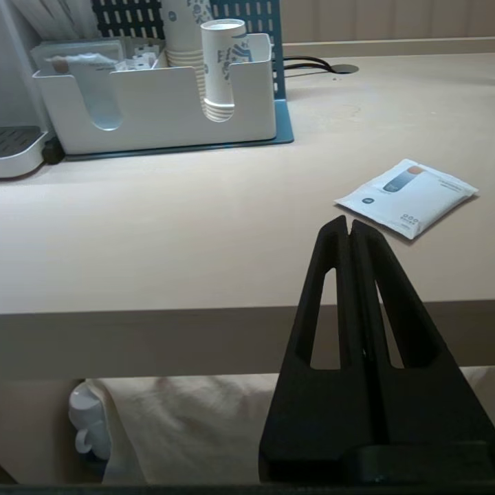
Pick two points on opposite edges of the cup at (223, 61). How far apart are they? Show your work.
True span ≈ 5.6 cm
Edge pixels: (204, 63), (251, 60)
Apparent span = sqrt((251 - 204)^2 + (63 - 60)^2) = 47 px
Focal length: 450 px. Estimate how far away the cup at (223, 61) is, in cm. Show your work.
Depth = focal length * true span / apparent span = 450 * 5.6 / 47 = 53.6 cm
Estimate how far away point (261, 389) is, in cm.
67.0
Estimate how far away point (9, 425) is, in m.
0.569
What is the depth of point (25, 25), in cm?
52.3
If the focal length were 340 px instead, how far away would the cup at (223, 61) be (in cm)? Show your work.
Depth = focal length * true span / apparent span = 340 * 5.6 / 47 = 40.5 cm
